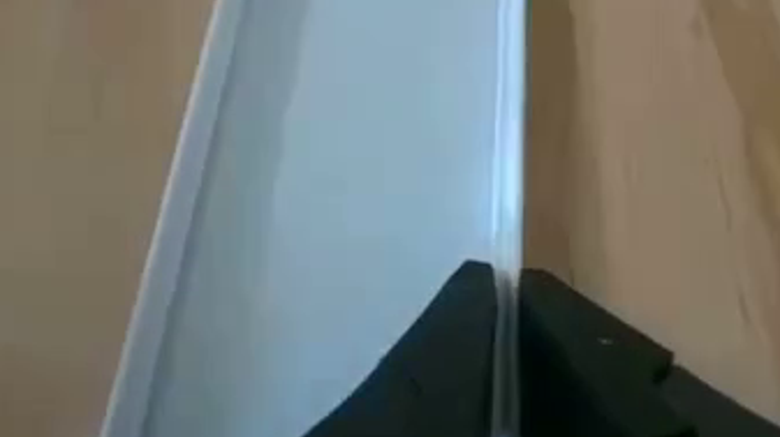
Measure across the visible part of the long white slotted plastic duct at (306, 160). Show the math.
Actual span ≈ 5.3 cm
Edges: (177, 157), (521, 165)
Span in the image = √((521 - 177)² + (165 - 157)²) = 344 px
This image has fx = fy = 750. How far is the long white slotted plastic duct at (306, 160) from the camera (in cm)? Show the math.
Depth = focal length × actual span / span in the image = 750 × 5.3 / 344 = 11.6 cm
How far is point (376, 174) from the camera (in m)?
0.117
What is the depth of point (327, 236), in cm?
11.2
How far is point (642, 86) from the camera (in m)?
0.128
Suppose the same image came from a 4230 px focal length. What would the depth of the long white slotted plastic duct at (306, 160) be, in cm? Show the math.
Depth = focal length × actual span / span in the image = 4230 × 5.3 / 344 = 65.2 cm
